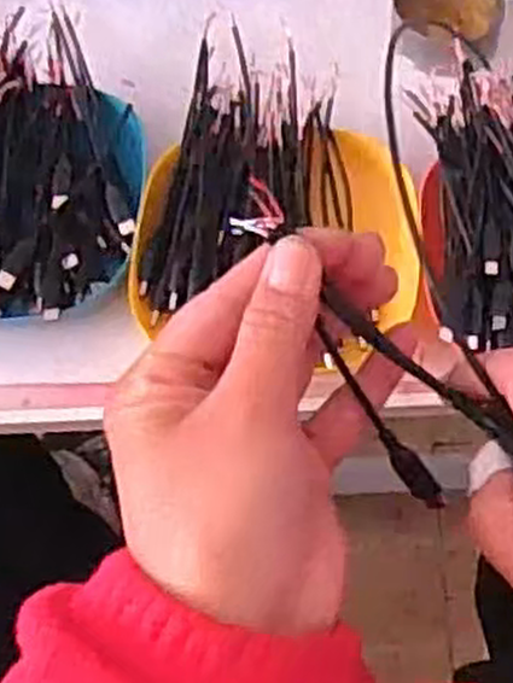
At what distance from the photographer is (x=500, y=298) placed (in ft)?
1.43

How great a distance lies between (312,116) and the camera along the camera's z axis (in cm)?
49.6

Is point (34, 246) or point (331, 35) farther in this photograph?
point (331, 35)

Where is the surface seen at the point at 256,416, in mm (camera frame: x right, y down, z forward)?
(0, 21, 271)

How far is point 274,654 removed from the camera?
256 mm

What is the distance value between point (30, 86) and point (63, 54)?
0.03 meters

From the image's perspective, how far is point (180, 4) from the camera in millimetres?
588

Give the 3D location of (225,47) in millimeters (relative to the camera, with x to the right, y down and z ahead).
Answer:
(-16, -154, 505)

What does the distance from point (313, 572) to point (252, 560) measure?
0.03m

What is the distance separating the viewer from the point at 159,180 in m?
0.49

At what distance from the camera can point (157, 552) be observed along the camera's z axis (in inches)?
10.68

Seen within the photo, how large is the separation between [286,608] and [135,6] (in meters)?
0.43

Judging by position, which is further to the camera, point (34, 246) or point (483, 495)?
point (34, 246)

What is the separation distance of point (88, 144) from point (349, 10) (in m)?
0.18

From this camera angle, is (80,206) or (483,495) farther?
(80,206)

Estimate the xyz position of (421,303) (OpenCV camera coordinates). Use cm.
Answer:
(7.7, -1.8, 44.2)

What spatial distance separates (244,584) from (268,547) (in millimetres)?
11

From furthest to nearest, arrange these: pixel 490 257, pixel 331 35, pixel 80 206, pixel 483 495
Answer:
pixel 331 35 > pixel 80 206 > pixel 490 257 > pixel 483 495

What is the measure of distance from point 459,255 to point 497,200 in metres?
0.04

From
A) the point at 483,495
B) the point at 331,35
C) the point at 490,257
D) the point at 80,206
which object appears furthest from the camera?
the point at 331,35

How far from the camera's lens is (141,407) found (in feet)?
0.95

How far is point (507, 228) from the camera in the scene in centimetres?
45.0

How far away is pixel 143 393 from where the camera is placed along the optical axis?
0.29 m
